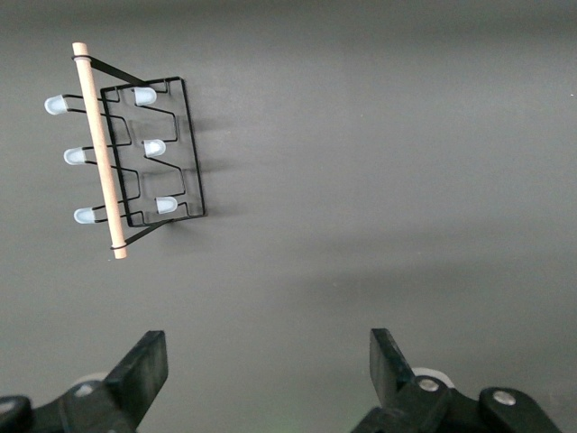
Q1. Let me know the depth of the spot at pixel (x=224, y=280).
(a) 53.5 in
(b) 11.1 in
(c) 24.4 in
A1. (c) 24.4 in

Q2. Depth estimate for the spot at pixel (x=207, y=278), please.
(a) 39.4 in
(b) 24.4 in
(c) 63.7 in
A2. (b) 24.4 in

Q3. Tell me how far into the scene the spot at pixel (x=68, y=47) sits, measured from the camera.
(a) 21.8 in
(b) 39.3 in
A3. (a) 21.8 in

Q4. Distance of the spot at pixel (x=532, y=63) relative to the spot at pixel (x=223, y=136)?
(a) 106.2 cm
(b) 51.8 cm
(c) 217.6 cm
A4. (b) 51.8 cm

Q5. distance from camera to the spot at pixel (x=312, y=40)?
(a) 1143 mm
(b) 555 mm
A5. (b) 555 mm

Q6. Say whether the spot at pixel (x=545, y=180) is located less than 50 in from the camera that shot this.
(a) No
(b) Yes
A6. (b) Yes

